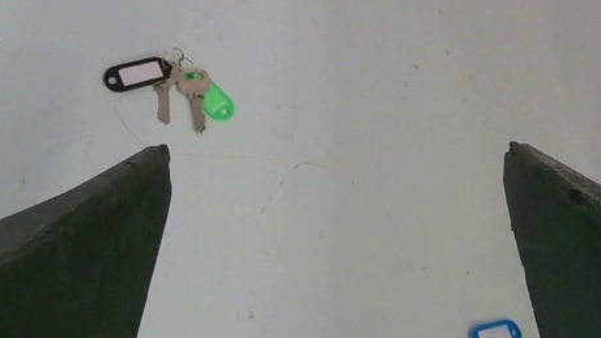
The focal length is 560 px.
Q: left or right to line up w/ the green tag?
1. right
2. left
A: 2.
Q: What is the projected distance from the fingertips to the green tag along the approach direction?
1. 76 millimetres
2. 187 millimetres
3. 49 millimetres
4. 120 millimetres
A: 2.
